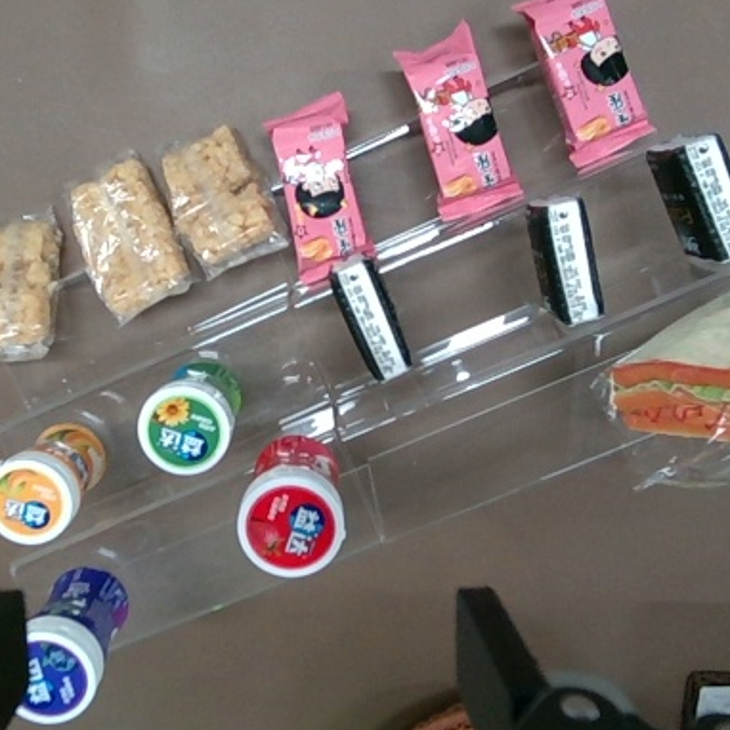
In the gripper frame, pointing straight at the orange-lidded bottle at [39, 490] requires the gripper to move down.
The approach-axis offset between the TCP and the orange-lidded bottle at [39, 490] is 28cm.
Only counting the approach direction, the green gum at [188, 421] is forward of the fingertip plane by 27cm.
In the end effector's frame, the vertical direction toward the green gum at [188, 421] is down.
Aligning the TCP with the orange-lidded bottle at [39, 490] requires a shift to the left.
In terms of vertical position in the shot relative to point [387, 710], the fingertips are further up.
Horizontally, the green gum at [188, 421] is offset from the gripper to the left.
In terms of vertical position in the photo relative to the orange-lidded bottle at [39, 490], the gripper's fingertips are further down.
